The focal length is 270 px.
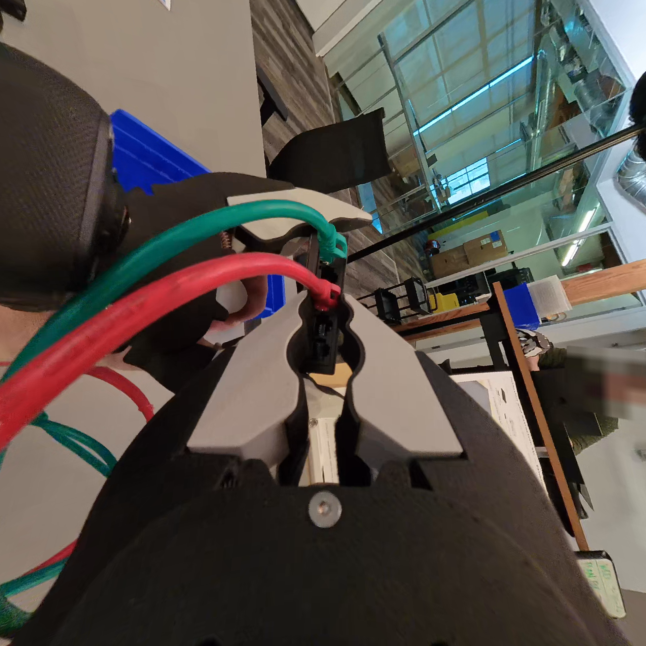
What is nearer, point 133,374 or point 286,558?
point 286,558

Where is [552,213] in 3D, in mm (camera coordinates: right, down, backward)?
(3730, -1782, -4396)

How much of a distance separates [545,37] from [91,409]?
6.357m

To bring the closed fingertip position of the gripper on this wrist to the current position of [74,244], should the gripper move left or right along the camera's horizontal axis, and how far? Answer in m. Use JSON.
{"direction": "left", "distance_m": 0.047}

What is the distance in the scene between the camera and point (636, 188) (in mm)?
2504

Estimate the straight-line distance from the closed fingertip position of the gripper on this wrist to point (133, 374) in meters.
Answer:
0.349

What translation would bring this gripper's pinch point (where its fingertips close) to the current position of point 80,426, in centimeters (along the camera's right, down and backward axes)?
(-27.4, 13.1, -15.3)

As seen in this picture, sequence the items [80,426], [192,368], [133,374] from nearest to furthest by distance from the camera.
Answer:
[192,368], [80,426], [133,374]

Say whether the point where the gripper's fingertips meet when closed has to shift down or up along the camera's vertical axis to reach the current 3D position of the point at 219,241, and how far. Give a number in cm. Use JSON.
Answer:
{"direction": "up", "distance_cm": 2.5}

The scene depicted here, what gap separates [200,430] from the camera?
0.221ft

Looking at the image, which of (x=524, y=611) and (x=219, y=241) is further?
(x=219, y=241)

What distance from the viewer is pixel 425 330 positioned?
188.7 centimetres

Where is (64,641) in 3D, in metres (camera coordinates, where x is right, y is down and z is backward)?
(-0.035, 0.043, -0.036)

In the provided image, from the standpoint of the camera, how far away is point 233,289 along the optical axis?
162mm

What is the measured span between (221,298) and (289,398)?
10.2cm

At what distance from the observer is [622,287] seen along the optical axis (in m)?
1.890

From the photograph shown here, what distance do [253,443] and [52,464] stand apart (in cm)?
36.0

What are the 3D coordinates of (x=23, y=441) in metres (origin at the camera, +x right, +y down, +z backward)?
(-0.296, 0.118, -0.268)

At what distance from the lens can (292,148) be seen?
1189mm

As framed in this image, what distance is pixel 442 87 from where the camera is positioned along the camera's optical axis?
4.847 metres

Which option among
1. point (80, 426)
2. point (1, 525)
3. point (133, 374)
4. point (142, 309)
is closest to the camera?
point (142, 309)

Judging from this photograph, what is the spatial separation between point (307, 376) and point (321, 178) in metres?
1.049

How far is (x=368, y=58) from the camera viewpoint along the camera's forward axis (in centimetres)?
402.8

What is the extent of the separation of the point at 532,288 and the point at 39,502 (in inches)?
67.77

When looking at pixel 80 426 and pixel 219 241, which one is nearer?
pixel 219 241

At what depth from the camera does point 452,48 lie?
4332 mm

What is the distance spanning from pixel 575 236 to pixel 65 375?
4.382 m
